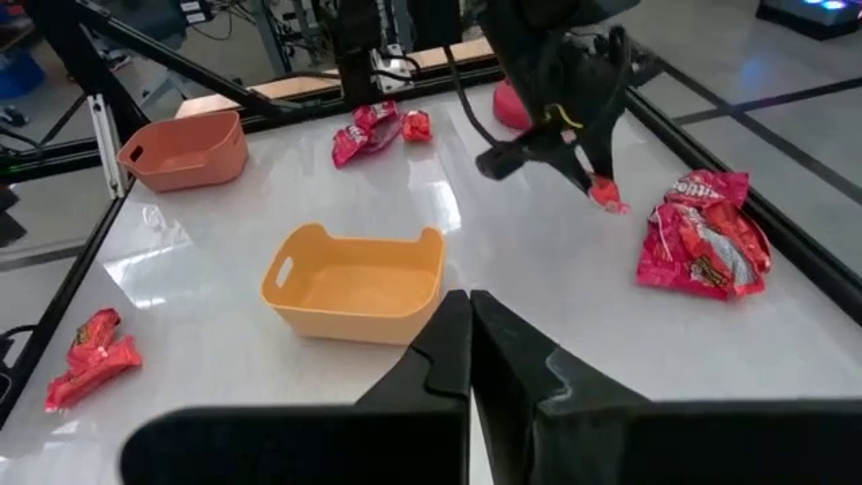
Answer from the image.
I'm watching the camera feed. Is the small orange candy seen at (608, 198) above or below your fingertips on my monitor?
The small orange candy seen at (608, 198) appears above the fingertips in the picture.
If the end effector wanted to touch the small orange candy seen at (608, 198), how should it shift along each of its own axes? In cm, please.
Move 15.9 cm right, 5.2 cm down and 31.0 cm forward.
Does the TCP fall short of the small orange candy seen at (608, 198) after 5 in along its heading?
Yes.
